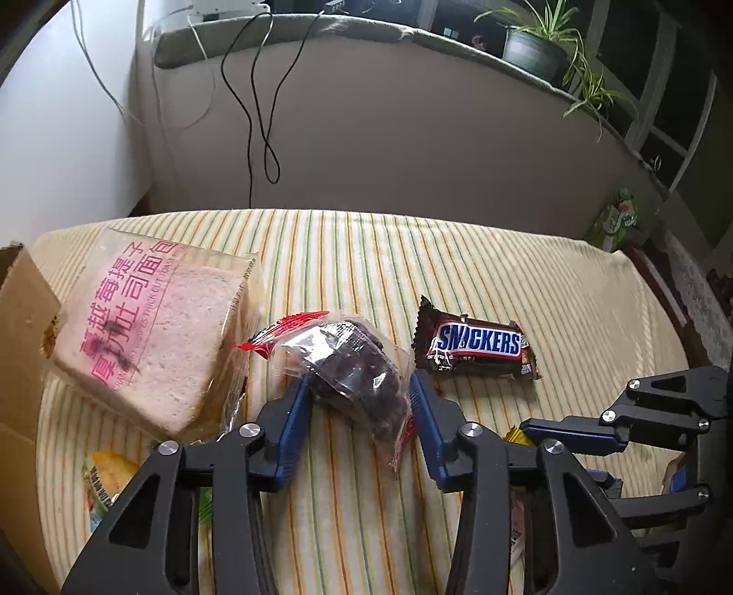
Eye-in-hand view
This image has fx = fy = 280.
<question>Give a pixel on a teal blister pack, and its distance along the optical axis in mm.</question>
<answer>teal blister pack not found</answer>
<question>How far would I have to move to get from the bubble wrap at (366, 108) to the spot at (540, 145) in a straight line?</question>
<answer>not visible</answer>
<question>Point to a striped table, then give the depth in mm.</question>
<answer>(573, 298), 198mm</answer>
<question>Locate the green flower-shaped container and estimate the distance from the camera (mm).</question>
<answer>not visible</answer>
